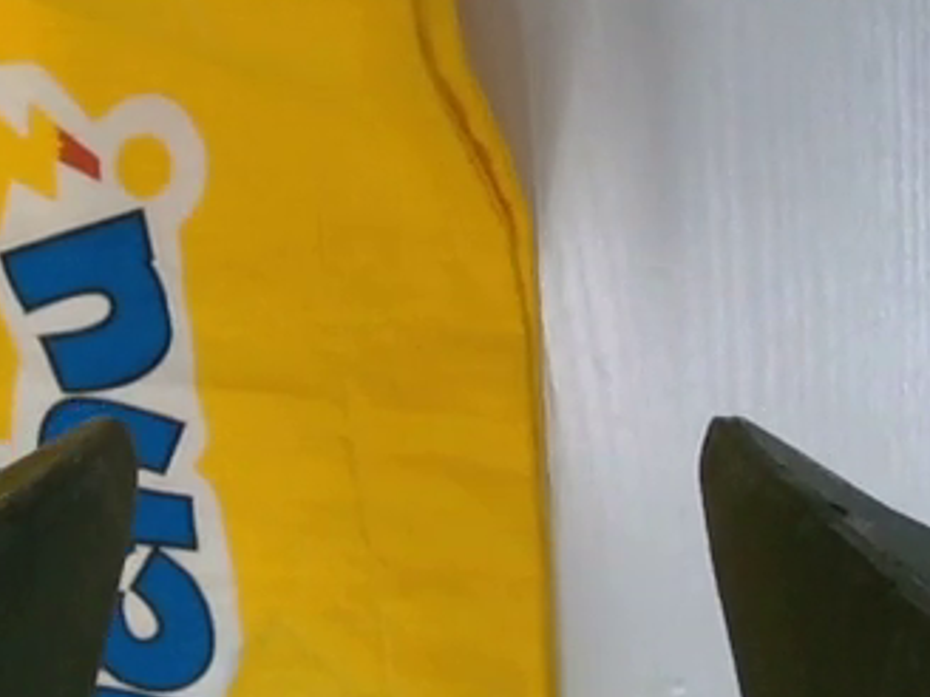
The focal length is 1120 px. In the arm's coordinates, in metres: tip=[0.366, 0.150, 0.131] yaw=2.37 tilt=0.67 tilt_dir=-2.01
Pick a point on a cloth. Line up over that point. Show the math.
Cloth: at (4, 89)
Spot straight below the gripper: (543, 255)
Gap right in the image: about -0.136 m
Gap up in the image: about 0.034 m
Image right, in the arm's axes = (cos(yaw), sin(yaw)) = (cos(2.37), sin(2.37)) = (-0.717, 0.697)
Image up, in the arm's axes = (-sin(yaw), cos(yaw)) = (-0.697, -0.717)
Move = gap right * image right + gap up * image up = -0.136 * (-0.717, 0.697) + 0.034 * (-0.697, -0.717) = (0.074, -0.119) m
New position = tip + move = (0.366, 0.150) + (0.074, -0.119) = (0.440, 0.031) m
Length of the move = sqrt(0.074^2 + (-0.119)^2) = 0.140 m
Lined up before the move (within 0.02 m)? 0.140 >= 0.02, so no
